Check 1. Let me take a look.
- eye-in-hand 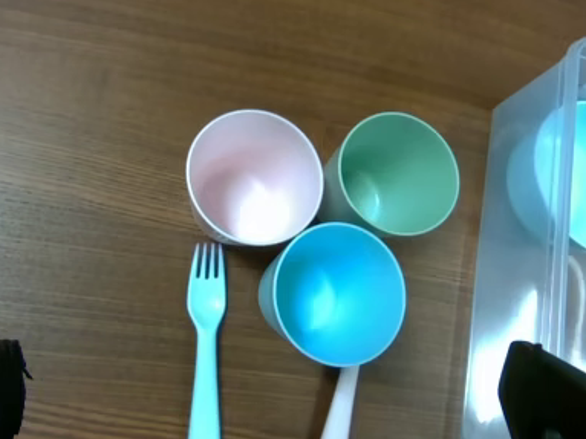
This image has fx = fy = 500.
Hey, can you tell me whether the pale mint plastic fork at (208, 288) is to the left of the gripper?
Yes
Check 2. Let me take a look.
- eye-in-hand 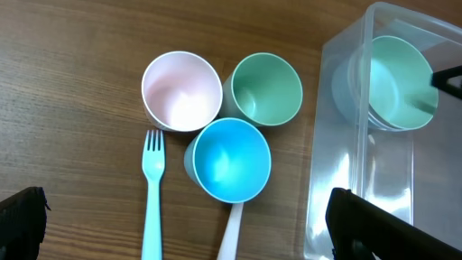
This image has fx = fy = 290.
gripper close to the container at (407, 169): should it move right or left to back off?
left
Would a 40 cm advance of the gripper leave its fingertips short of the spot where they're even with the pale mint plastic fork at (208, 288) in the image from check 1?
No
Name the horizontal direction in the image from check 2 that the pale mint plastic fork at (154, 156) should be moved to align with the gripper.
right
